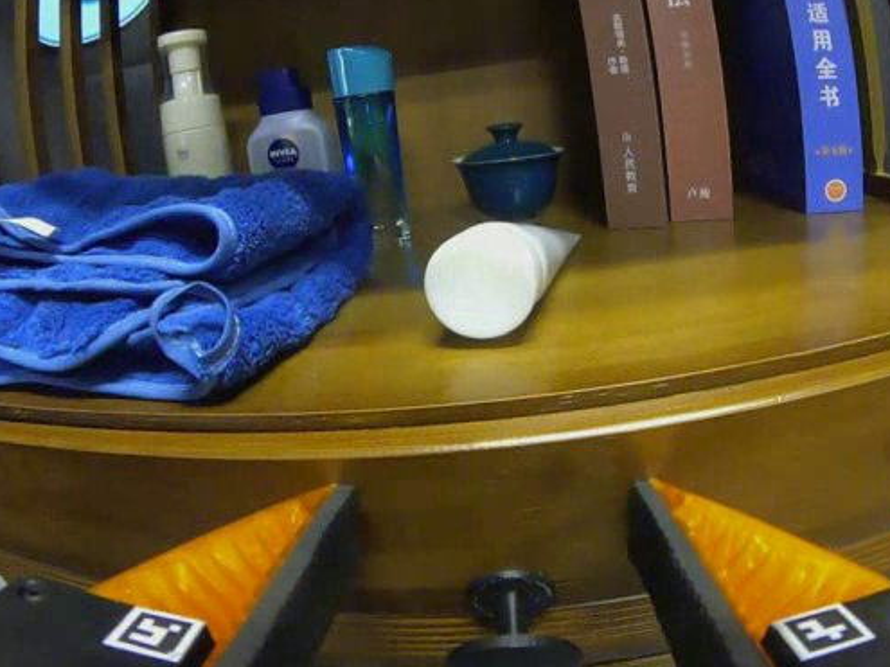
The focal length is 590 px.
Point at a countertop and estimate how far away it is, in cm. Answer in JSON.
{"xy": [772, 297], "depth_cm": 19.1}
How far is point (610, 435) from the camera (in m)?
0.13
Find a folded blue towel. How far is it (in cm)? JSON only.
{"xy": [142, 281], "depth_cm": 18.1}
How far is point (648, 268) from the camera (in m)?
0.25
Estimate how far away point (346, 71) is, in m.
0.35
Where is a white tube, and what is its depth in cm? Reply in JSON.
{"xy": [495, 275], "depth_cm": 18.8}
